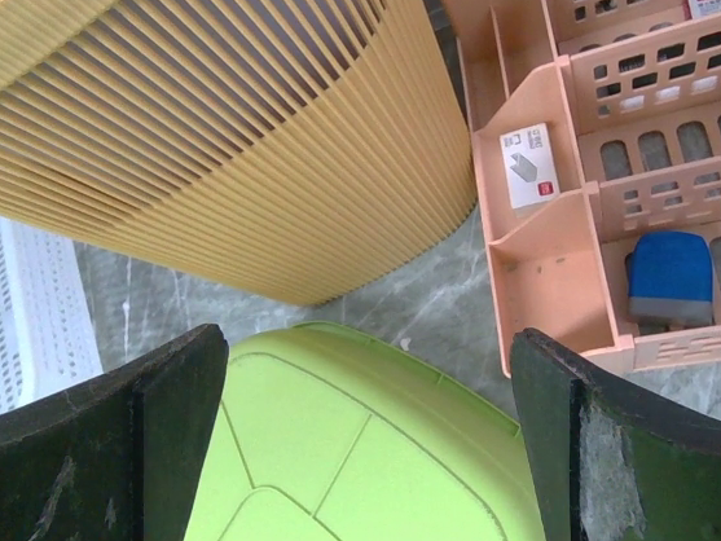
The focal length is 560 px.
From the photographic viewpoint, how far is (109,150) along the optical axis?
20.9 centimetres

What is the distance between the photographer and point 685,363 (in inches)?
12.20

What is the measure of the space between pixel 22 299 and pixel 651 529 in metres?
0.461

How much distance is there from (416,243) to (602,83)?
0.501 ft

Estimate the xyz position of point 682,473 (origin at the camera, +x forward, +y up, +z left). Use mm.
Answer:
(61, -23, -36)

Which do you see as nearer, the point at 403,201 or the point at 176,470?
the point at 176,470

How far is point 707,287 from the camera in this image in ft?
0.976

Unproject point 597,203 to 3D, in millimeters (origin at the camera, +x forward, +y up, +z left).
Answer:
(284, 34, -123)

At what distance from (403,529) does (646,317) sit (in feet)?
0.586

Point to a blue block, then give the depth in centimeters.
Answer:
[671,278], 30.7 centimeters

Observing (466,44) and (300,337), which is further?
(466,44)

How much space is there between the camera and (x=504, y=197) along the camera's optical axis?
1.162ft

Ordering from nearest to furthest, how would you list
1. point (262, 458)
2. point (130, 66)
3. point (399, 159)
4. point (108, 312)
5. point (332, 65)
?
point (130, 66), point (332, 65), point (399, 159), point (262, 458), point (108, 312)

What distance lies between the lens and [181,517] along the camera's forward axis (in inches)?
4.71

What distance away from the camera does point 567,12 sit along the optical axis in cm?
37.6

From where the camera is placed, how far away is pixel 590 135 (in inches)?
14.67

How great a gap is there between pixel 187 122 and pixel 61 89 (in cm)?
4.3

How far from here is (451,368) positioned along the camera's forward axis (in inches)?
14.70
